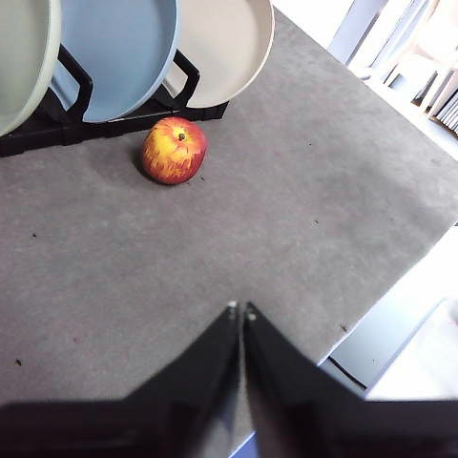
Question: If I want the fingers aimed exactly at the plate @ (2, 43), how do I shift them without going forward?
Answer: Move 23.0 cm to the left and 9.3 cm up.

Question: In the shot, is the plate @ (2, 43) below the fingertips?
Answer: No.

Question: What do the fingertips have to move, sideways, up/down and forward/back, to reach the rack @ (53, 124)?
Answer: Should be 20.5 cm to the left, 1.3 cm up and 37.1 cm forward.

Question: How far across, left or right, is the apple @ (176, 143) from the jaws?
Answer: Close to 7.1 cm to the left.

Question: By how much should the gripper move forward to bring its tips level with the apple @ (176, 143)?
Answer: Estimated 36.0 cm.

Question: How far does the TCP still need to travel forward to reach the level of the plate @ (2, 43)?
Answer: 34.0 cm along the approach axis.

